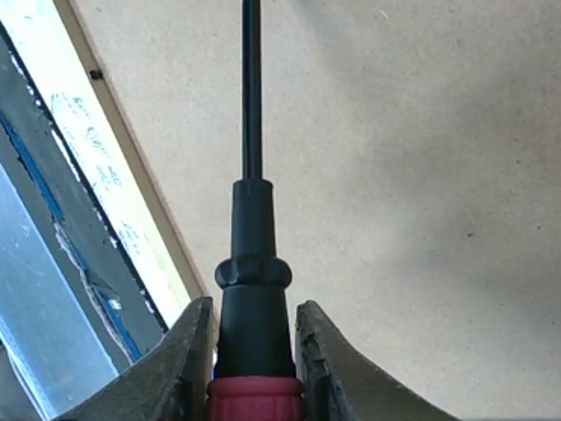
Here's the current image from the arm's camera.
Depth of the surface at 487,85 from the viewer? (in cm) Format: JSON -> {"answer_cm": 12.4}
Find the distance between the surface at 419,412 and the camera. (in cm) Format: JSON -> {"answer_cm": 8.1}
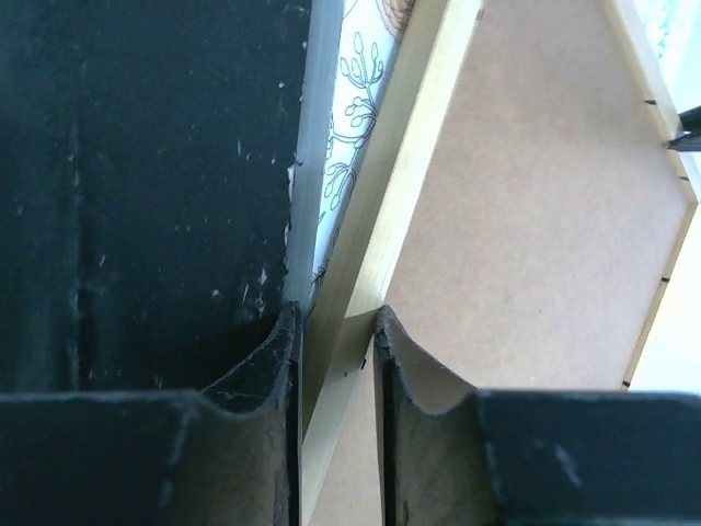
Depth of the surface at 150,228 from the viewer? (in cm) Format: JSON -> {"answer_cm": 9.7}
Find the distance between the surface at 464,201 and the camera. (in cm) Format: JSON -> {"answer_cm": 17.9}
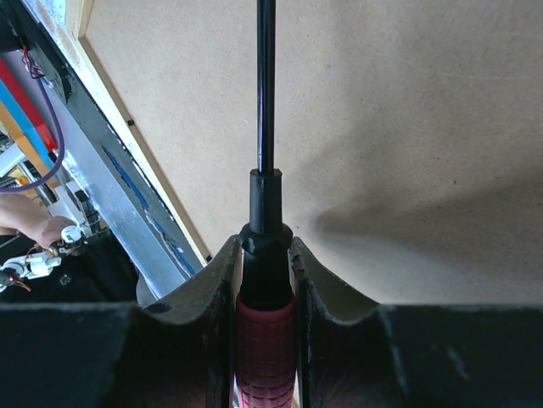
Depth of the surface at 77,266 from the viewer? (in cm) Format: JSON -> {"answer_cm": 106.0}
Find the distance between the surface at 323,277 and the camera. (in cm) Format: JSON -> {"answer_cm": 9.8}
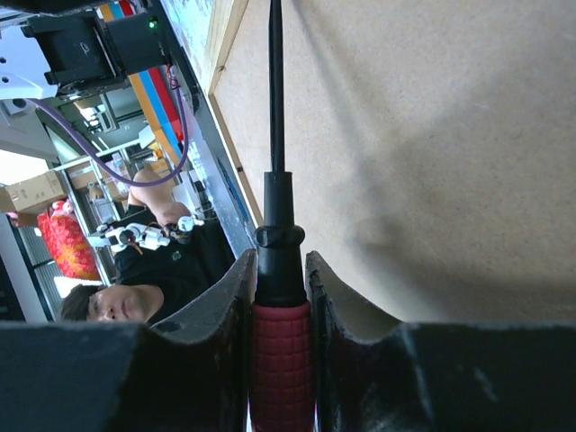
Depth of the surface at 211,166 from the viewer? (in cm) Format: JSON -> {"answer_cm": 57.8}
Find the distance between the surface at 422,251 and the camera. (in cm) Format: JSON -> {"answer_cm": 10.0}
